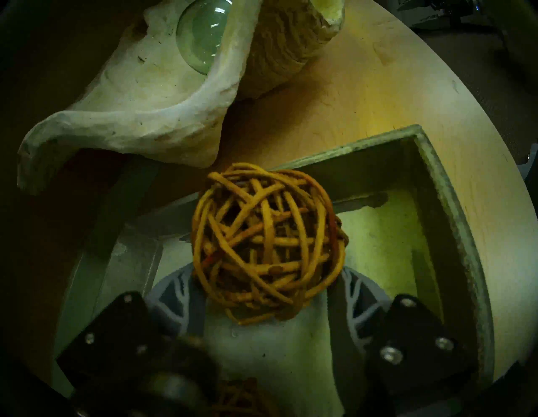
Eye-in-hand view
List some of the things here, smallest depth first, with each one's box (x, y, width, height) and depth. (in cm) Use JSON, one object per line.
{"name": "gray tray", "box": [56, 125, 438, 261], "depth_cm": 12.2}
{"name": "clear glass ball", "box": [176, 0, 57, 75], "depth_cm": 21.0}
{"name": "white seashell", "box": [18, 0, 325, 194], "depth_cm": 24.0}

